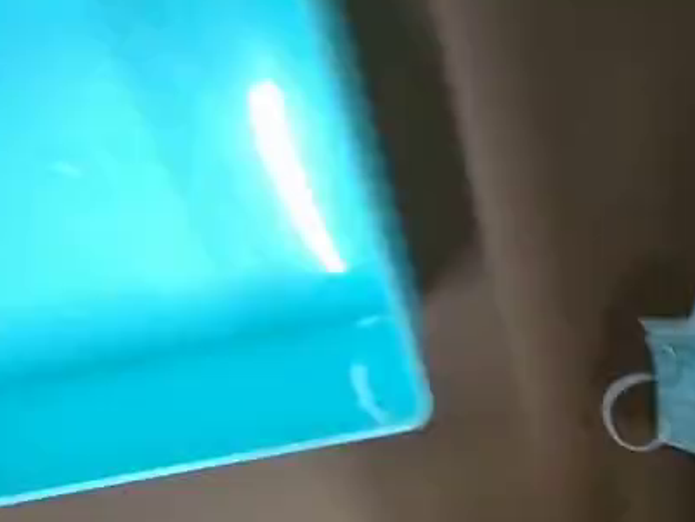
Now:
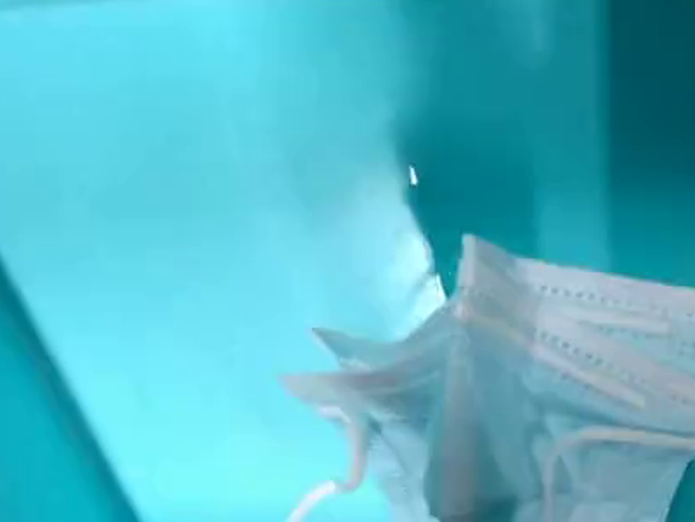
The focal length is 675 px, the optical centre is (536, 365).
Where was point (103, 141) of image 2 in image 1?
out of view
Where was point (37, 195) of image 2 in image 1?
out of view
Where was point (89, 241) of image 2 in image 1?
out of view
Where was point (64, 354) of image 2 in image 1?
out of view
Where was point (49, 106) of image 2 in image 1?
out of view
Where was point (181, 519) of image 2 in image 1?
out of view
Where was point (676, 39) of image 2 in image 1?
out of view
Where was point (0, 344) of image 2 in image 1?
out of view
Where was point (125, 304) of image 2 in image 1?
out of view
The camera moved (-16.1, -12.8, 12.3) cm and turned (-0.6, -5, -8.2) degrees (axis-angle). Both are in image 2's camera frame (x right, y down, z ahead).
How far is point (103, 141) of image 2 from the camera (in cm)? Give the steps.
In image 1: out of view, so can't triangulate
Depth ≈ 18.9 cm
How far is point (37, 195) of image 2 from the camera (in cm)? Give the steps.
In image 1: out of view, so can't triangulate
Depth ≈ 19.8 cm
